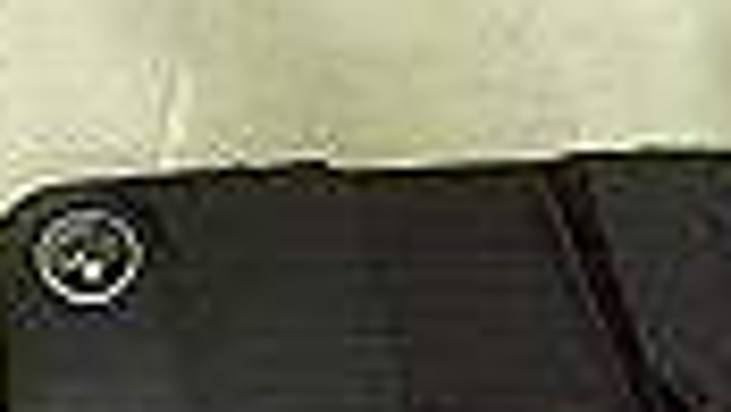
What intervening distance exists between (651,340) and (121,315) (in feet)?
1.19

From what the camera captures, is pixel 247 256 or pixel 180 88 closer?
pixel 247 256

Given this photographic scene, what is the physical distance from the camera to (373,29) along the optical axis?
3.041 feet

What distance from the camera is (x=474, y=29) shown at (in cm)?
97.4

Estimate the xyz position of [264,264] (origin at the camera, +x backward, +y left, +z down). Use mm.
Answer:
(-489, 62, 38)

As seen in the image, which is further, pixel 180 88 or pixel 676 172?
pixel 180 88

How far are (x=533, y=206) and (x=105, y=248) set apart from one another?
0.33 metres

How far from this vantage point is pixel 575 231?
1.953 ft

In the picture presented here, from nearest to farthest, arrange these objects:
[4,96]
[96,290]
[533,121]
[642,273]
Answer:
1. [96,290]
2. [642,273]
3. [4,96]
4. [533,121]

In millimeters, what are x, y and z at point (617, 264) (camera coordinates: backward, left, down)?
(-560, -191, 44)

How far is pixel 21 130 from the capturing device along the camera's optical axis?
766 millimetres

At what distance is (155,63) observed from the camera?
2.723 ft

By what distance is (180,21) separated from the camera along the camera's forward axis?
2.802 feet

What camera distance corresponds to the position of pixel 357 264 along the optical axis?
50.0 centimetres

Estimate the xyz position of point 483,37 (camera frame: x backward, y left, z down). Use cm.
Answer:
(-97.4, -15.1, -21.3)

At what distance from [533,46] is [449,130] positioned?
0.19 m

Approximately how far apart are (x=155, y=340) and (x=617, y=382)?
326mm

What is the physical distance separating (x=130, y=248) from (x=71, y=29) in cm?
43.2

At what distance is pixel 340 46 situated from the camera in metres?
0.91

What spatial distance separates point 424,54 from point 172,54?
292 millimetres

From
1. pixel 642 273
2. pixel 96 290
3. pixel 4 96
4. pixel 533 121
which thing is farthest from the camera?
pixel 533 121

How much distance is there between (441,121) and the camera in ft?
3.00
